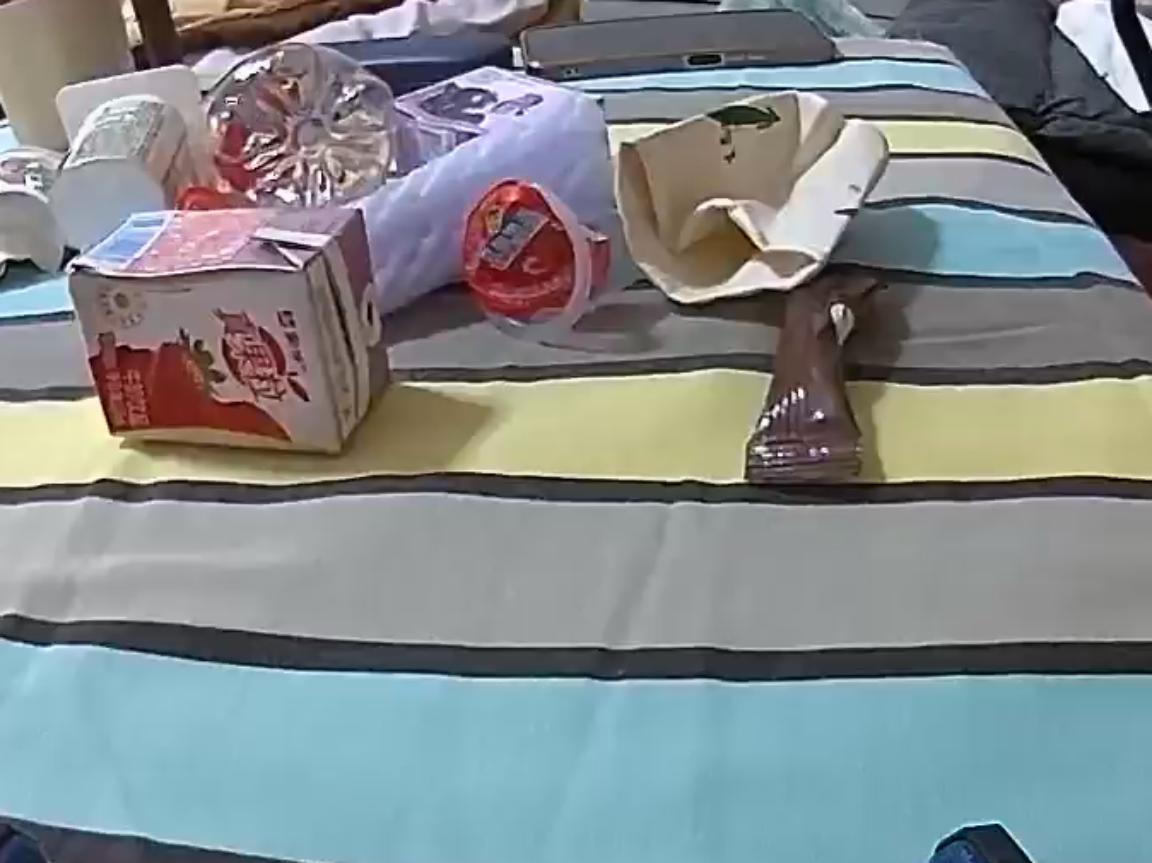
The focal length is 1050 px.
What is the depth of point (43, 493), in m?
0.257
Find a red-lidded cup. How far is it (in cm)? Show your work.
Location: (530, 250)
Edge pixels: (467, 215), (585, 303)
Span in the image = √((585 - 467)² + (303 - 215)²) = 147 px
True span ≈ 4.1 cm
Depth = focal length · true span / span in the image = 1050 · 4.1 / 147 = 29.3 cm
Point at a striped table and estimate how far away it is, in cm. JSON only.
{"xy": [505, 643], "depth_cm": 19.7}
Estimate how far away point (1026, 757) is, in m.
0.159
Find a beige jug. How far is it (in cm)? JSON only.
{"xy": [52, 11], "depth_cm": 45.7}
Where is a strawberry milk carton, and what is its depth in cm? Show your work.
Location: (231, 344)
Edge pixels: (227, 213), (232, 447)
Span in the image = √((232 - 227)² + (447 - 213)²) = 234 px
True span ≈ 5.8 cm
Depth = focal length · true span / span in the image = 1050 · 5.8 / 234 = 26.0 cm
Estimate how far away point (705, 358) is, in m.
0.264
